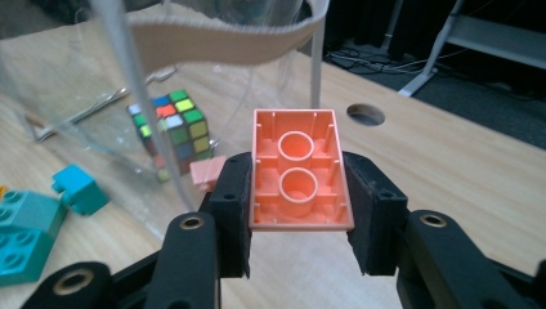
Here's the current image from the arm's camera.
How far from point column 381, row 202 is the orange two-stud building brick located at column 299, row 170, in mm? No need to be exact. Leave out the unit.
30
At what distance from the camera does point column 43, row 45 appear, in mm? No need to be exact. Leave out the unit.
462
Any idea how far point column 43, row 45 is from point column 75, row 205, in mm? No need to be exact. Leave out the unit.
389
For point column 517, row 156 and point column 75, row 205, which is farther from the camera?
point column 517, row 156
